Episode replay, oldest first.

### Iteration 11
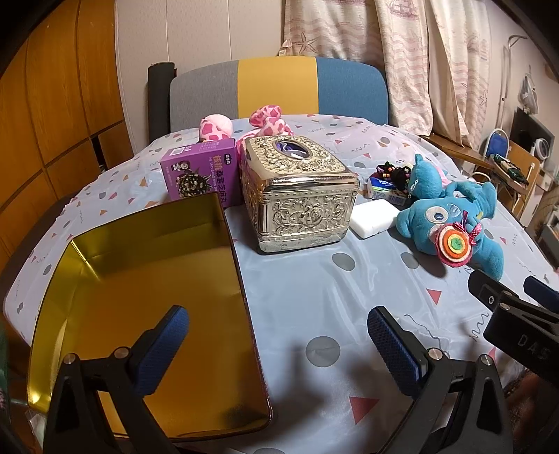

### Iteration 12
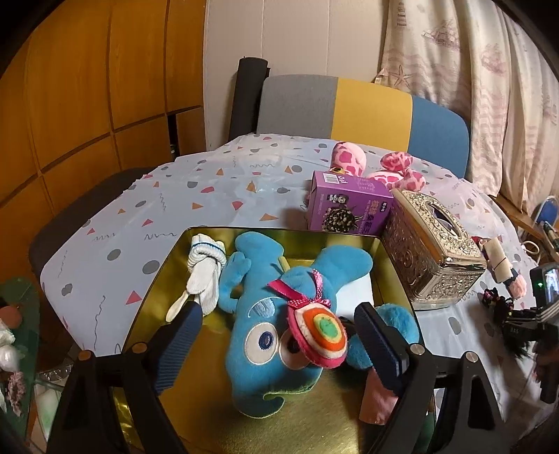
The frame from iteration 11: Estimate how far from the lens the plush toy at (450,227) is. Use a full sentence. The plush toy at (450,227) has a depth from the camera of 22.0 centimetres.
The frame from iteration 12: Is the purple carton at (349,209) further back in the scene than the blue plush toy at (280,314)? yes
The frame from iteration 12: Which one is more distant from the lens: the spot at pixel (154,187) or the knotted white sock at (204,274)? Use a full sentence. Between the spot at pixel (154,187) and the knotted white sock at (204,274), the object deeper in the scene is the spot at pixel (154,187).
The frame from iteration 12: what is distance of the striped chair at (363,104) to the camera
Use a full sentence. The estimated depth of the striped chair at (363,104) from the camera is 78.0 centimetres.
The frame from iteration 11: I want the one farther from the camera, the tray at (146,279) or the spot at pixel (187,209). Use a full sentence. Of the tray at (146,279) and the spot at pixel (187,209), the one sitting further away is the spot at pixel (187,209).
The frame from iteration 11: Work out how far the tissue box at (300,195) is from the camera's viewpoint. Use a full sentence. The camera sees the tissue box at (300,195) at a depth of 21.4 centimetres.
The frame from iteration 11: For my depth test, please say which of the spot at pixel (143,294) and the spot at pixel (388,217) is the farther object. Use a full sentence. When the spot at pixel (143,294) and the spot at pixel (388,217) are compared by camera distance, the farther is the spot at pixel (388,217).
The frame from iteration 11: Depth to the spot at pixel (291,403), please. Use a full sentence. As far as I can tell, the spot at pixel (291,403) is 13.9 centimetres from the camera.
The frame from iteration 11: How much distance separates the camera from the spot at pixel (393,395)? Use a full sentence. The depth of the spot at pixel (393,395) is 13.3 centimetres.
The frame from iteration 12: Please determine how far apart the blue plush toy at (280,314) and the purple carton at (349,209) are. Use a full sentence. The purple carton at (349,209) lies at a distance from the blue plush toy at (280,314) of about 18.9 centimetres.
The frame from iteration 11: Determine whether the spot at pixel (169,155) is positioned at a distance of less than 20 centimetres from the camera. no
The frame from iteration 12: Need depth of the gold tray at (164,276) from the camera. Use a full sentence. The camera sees the gold tray at (164,276) at a depth of 22.7 centimetres.
